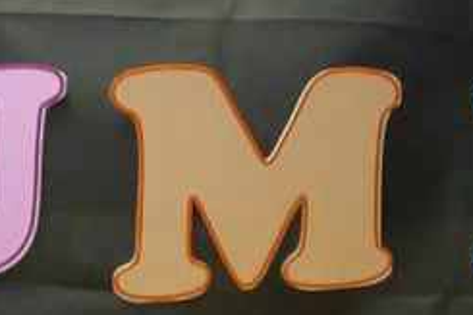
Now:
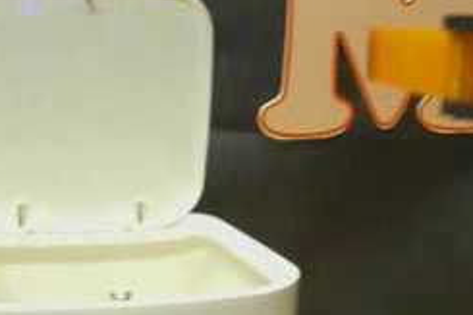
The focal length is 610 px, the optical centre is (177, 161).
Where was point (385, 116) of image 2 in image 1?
[246, 277]
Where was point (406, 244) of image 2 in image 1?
out of view
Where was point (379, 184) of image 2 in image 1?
out of view
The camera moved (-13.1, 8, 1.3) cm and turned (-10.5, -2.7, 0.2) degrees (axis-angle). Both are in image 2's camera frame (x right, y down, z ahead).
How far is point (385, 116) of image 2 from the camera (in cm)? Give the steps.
Match in image 1: (246, 277)
Lens distortion: too large to triangulate
Estimated depth: about 67.4 cm
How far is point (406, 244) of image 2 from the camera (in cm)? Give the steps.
Match in image 1: out of view, so can't triangulate
Estimated depth: about 70.3 cm
